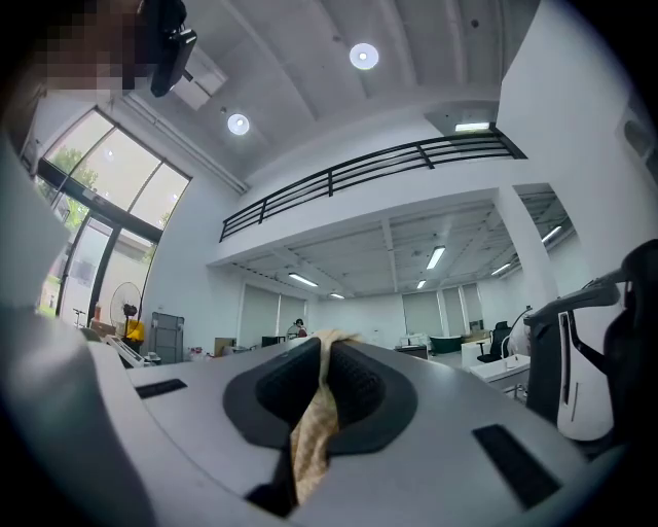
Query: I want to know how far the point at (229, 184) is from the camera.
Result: 3813mm
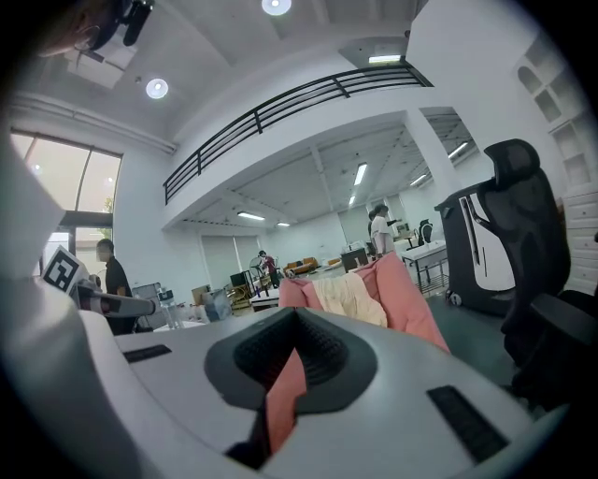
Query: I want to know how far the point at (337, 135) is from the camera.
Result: 1677mm
